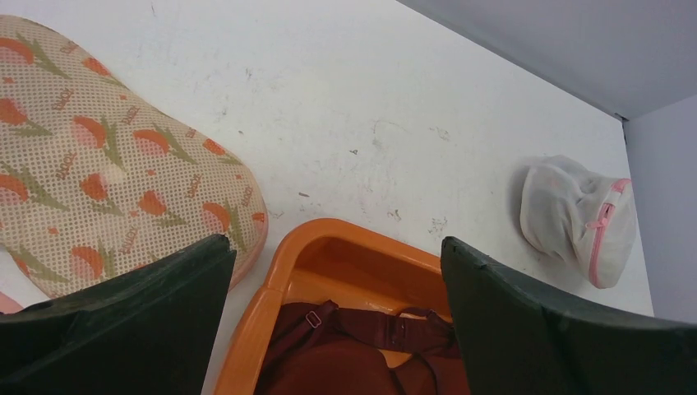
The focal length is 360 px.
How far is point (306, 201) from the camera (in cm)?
40.6
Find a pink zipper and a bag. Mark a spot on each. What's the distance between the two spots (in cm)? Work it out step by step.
Pink zipper: at (618, 187), depth ≈ 46.7 cm
Bag: at (577, 206), depth ≈ 48.1 cm
Difference across the image ≈ 5.3 cm
Depth difference = 48.1 - 46.7 = 1.4 cm
Distance = sqrt(difference across the image^2 + depth difference^2) = sqrt(5.3^2 + 1.4^2) = 5.5 cm
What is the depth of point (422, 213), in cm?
47.7
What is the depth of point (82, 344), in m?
0.066
